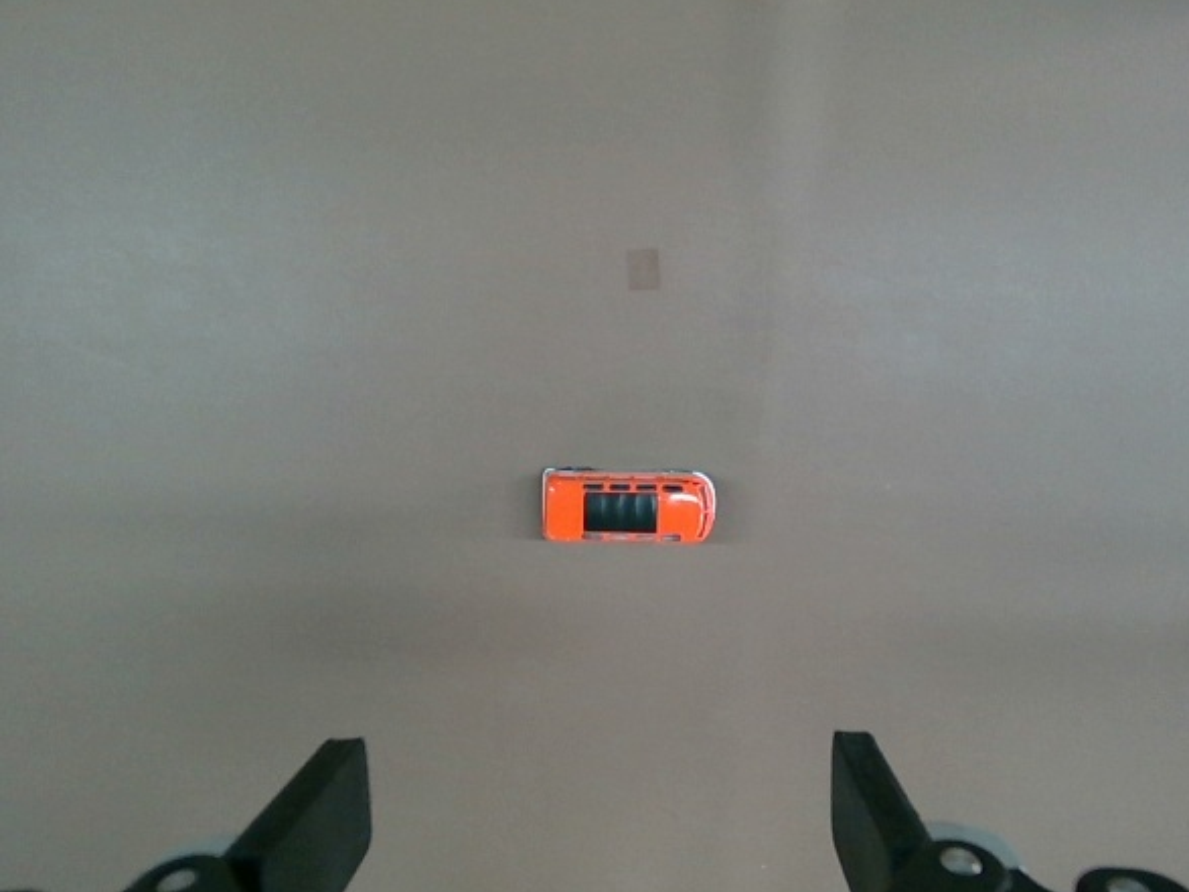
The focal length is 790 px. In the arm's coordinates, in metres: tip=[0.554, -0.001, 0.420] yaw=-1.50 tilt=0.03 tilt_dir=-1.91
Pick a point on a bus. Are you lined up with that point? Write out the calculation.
Bus: at (628, 505)
Spot straight below the gripper: (627, 490)
Error right in the picture: about 0.000 m
Error up in the picture: about -0.011 m
Picture right, in the arm's axes = (cos(yaw), sin(yaw)) = (cos(-1.50), sin(-1.50)) = (0.071, -0.997)
Picture up, in the arm's axes = (-sin(yaw), cos(yaw)) = (0.997, 0.071)
Move = error right * picture right + error up * picture up = 0.000 * (0.071, -0.997) + (-0.011) * (0.997, 0.071) = (-0.011, -0.001) m
New position = tip + move = (0.554, -0.001) + (-0.011, -0.001) = (0.543, -0.002) m
Distance to move = sqrt((-0.011)^2 + (-0.001)^2) = 0.011 m
Lined up (within 0.02 m)? 0.011 < 0.02, so yes
